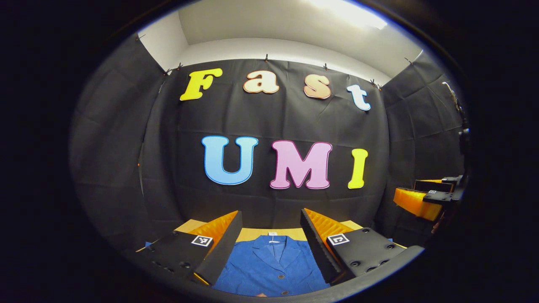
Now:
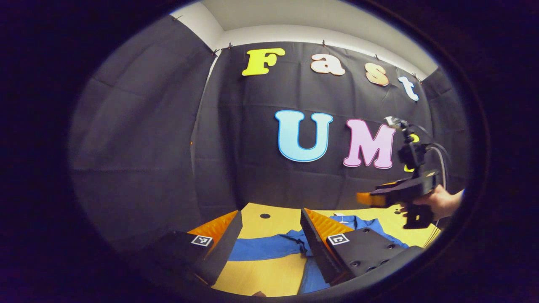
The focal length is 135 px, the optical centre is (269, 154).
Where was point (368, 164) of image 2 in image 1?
[298, 185]
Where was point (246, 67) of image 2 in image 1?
[184, 91]
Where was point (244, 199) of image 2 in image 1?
[186, 216]
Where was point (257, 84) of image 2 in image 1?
[191, 110]
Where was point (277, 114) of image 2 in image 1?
[203, 140]
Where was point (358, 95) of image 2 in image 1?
[289, 113]
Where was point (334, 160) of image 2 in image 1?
[262, 183]
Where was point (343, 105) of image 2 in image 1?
[271, 126]
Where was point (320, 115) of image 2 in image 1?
[245, 138]
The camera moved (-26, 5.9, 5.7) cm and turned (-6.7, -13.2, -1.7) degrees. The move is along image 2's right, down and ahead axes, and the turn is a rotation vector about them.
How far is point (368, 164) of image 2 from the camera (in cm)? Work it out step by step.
In image 1: (298, 185)
Lens distortion: too large to triangulate
Depth ≈ 66.0 cm
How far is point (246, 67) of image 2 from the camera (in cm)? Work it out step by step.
In image 1: (184, 91)
Lens distortion: too large to triangulate
Depth ≈ 76.0 cm
